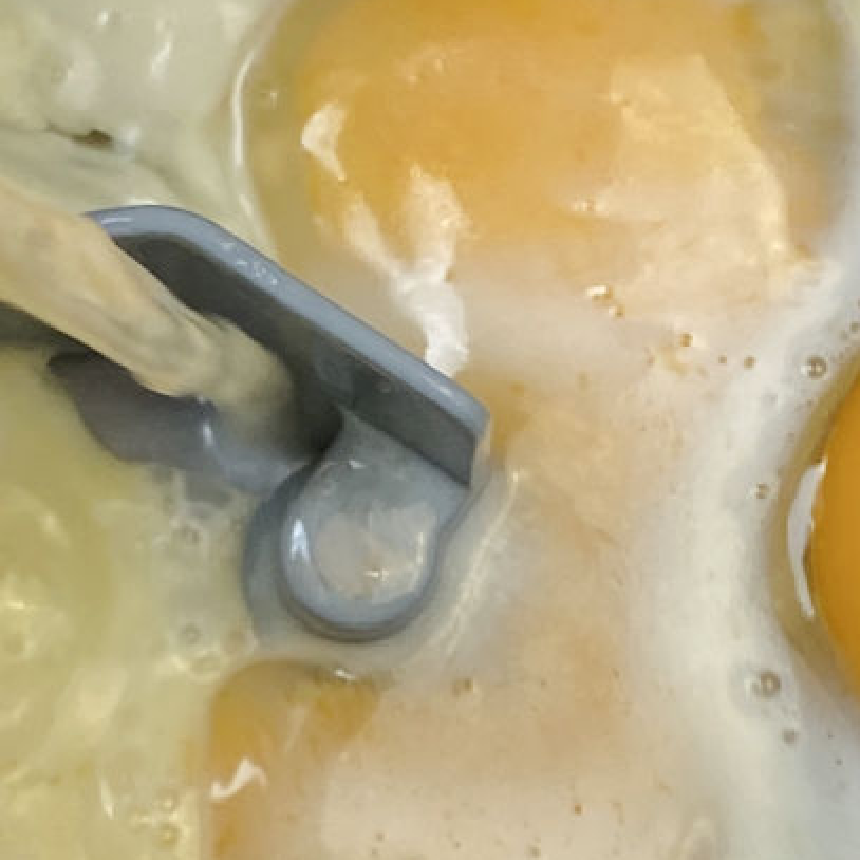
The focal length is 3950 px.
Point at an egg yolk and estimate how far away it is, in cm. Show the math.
Location: (541, 121)
Edge pixels: (244, 106), (831, 144)
Apparent size = √((831 - 244)² + (144 - 106)²) = 588 px
True size ≈ 4.2 cm
Distance = focal length × true size / apparent size = 3950 × 4.2 / 588 = 28.2 cm
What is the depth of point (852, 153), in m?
0.282
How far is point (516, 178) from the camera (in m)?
0.282
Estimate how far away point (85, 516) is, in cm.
27.9
